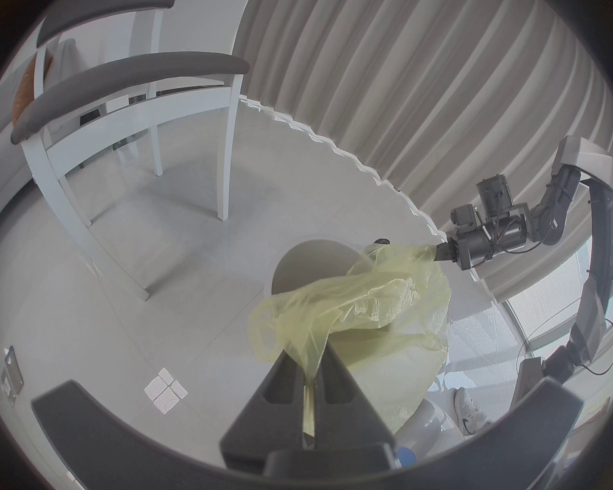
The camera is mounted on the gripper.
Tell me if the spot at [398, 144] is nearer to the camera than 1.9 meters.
yes
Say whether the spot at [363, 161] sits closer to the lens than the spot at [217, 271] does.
no
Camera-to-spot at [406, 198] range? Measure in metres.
1.233
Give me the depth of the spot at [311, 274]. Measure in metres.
0.393
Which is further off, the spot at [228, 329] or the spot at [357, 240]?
spot at [357, 240]
